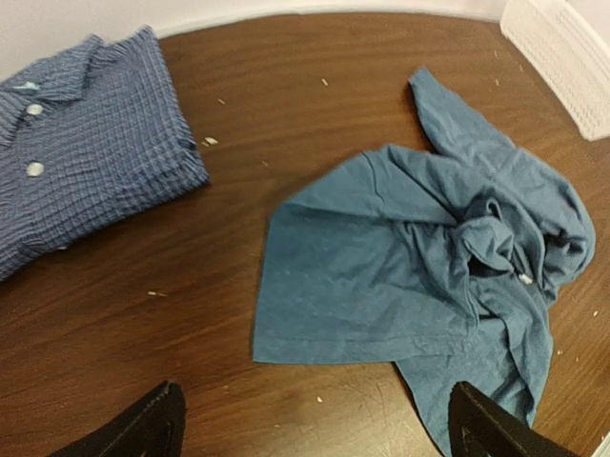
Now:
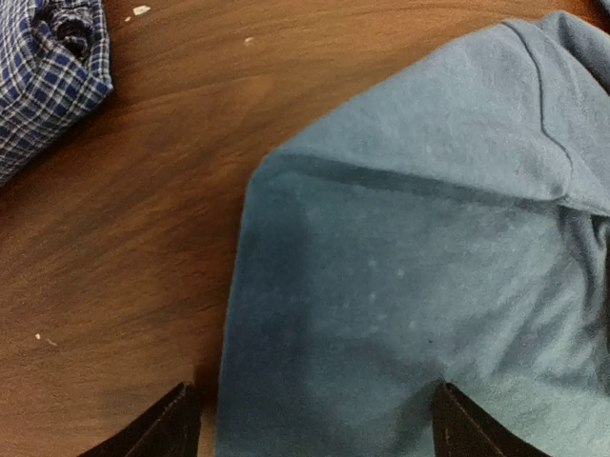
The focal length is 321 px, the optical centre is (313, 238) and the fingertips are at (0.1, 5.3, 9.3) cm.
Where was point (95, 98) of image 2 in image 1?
[202, 179]
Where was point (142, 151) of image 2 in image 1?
[221, 204]
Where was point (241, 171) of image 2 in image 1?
[266, 214]
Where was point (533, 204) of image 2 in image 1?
[376, 221]
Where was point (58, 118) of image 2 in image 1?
[185, 185]
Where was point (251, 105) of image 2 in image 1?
[268, 189]
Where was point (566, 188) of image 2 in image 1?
[382, 210]
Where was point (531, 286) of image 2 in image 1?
[381, 253]
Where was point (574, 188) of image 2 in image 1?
[386, 209]
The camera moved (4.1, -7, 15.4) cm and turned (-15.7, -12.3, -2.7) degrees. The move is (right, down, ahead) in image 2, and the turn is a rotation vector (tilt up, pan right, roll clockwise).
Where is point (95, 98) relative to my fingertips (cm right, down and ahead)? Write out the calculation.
In image 1: (202, 179)
Lens distortion: too large to triangulate
Depth ≈ 8.6 cm
Right of the camera ≈ -7.5 cm
Down from the camera ≈ -4.8 cm
From the fingertips = (right, down, depth) - fingertips = (-7.5, -4.8, 8.6) - (0.1, 5.3, 9.3) = (-7.6, -10.1, -0.7) cm
Would the fingertips close on that exact spot? no
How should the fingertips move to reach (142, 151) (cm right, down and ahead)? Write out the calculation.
In image 1: (221, 204)
Lens distortion: too large to triangulate
Depth ≈ 9.6 cm
Right of the camera ≈ -5.8 cm
Down from the camera ≈ -2.9 cm
From the fingertips = (right, down, depth) - fingertips = (-5.8, -2.9, 9.6) - (0.1, 5.3, 9.3) = (-5.9, -8.2, 0.3) cm
Would the fingertips close on that exact spot? no
